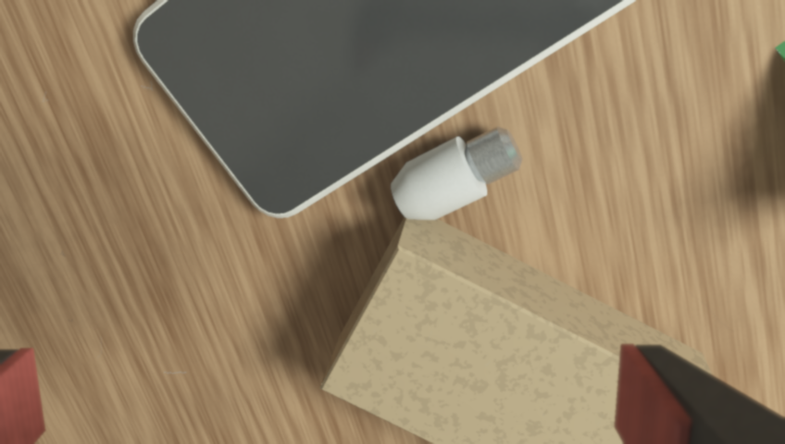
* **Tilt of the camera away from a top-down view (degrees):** 24 deg
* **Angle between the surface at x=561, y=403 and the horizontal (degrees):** 0 deg
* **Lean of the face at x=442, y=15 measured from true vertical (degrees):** 90 deg
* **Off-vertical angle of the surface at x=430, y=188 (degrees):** 78 deg
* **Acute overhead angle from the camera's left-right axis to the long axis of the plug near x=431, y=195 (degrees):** 30 deg
